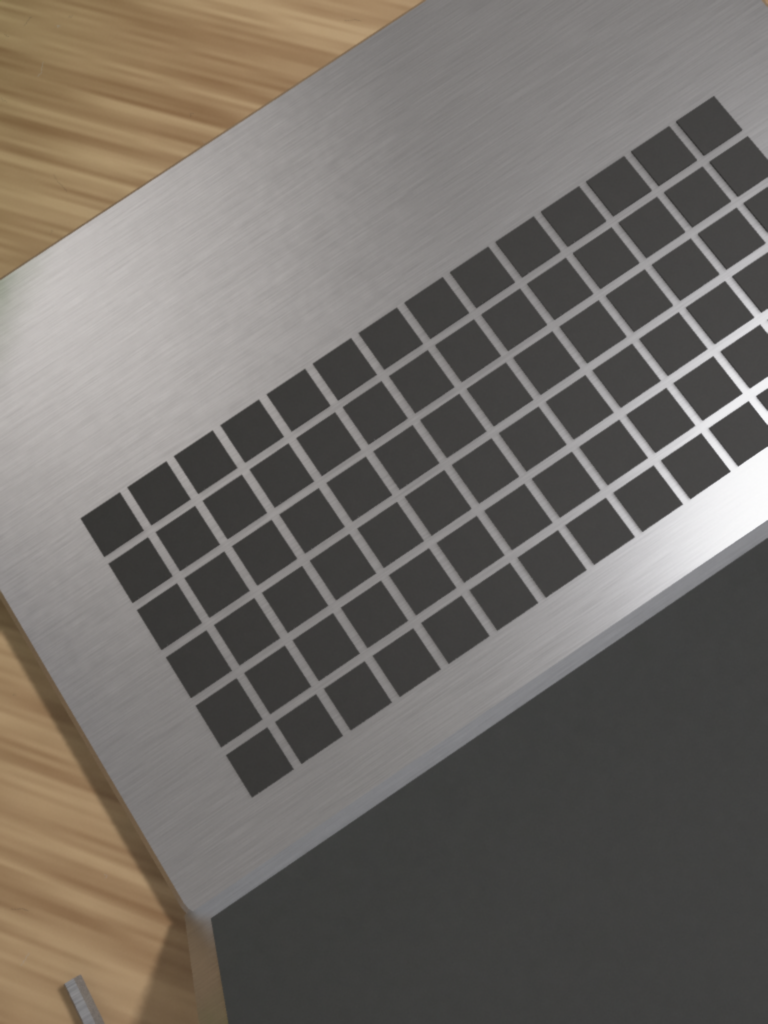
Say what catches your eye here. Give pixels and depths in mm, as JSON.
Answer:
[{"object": "laptop", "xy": [428, 521], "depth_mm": 408}]

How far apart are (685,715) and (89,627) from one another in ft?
0.644

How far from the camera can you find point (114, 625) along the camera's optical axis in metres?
0.412

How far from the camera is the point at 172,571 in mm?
414

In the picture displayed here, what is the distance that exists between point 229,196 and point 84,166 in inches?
2.49

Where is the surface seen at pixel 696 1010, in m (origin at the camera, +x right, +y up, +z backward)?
(0.065, -0.104, -0.259)

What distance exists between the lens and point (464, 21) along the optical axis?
0.447 metres

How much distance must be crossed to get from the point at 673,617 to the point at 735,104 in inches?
7.23

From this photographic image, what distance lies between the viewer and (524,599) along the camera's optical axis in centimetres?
40.0

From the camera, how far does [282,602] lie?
0.407 metres

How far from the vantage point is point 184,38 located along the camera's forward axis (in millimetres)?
470

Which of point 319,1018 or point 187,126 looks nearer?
point 319,1018

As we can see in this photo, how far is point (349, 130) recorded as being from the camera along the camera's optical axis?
1.450 feet

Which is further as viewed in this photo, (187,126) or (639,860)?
(187,126)

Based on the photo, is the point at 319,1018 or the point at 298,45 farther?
the point at 298,45

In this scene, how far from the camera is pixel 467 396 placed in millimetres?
417

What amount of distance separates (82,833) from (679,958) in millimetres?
216

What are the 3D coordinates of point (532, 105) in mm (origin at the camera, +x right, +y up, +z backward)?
(52, 144, -437)
